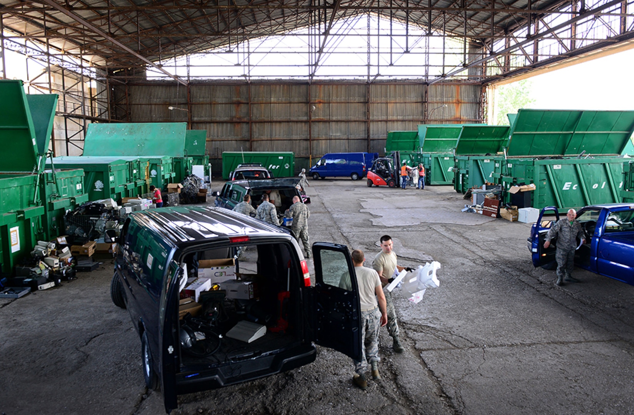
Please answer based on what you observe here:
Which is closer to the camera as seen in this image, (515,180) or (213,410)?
(213,410)

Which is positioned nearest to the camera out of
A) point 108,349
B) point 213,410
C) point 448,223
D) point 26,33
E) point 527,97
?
point 213,410

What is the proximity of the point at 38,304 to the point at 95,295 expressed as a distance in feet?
2.65

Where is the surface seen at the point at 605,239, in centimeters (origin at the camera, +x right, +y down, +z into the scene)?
(459, 51, 696)

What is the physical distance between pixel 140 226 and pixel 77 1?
1674cm

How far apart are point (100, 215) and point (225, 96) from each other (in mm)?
25927

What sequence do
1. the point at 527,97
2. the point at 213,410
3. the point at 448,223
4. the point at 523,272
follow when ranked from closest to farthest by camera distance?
1. the point at 213,410
2. the point at 523,272
3. the point at 448,223
4. the point at 527,97

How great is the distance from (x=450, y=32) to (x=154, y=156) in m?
24.3

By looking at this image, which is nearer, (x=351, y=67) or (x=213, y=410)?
(x=213, y=410)

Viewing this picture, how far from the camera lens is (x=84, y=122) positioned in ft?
90.4

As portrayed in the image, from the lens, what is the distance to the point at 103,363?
498 centimetres

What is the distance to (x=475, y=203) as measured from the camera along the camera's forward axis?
1602 centimetres

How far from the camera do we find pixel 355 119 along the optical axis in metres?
34.6

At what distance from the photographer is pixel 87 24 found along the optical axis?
1617 cm

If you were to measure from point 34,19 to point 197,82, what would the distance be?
43.5 ft

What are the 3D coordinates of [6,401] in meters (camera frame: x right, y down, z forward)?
(-3.02, 1.89, 4.25)

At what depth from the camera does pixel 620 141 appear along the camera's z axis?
15.8m

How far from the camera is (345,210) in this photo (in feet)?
54.4

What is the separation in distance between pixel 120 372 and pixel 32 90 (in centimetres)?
2476

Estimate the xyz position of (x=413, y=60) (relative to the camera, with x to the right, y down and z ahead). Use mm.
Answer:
(7179, -10868, 32406)

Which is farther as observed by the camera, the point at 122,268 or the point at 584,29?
the point at 584,29

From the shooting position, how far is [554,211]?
8.75 metres

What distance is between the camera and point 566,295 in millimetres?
7152
